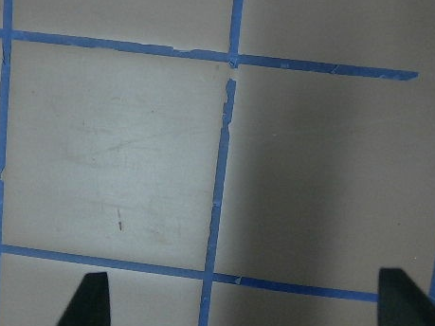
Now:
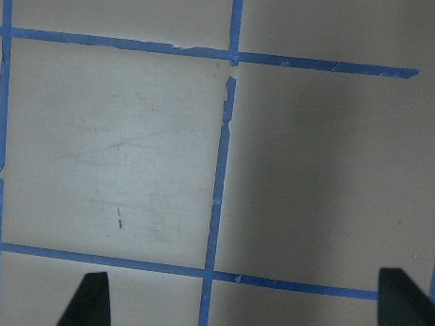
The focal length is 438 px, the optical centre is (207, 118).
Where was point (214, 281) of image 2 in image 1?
[214, 283]
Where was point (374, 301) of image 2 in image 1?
[374, 303]
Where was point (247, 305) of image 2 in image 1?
[247, 307]
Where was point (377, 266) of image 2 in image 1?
[377, 268]
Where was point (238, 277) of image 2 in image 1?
[238, 279]
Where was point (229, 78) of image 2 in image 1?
[229, 80]
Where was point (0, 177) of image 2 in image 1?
[0, 179]
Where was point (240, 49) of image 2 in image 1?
[239, 52]
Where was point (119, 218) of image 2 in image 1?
[120, 220]
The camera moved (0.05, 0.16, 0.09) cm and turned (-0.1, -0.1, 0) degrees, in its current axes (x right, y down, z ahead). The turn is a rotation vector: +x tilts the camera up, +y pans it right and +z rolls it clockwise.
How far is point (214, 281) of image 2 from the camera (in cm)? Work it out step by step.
Same point in image 1: (214, 283)
Lens distortion: small
Without the rotation = (214, 283) rotated by (0.1, 0.1, 0) degrees = (215, 282)
Disparity in x = 215 - 214 = 1 px, too small to triangulate
Depth by eye ≈ 48.0 cm
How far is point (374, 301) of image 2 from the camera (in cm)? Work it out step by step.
Same point in image 1: (374, 303)
Lens distortion: small
Without the rotation = (374, 303) rotated by (0.1, 0.1, 0) degrees = (375, 302)
Disparity in x = 375 - 374 = 1 px, too small to triangulate
Depth by eye ≈ 47.2 cm
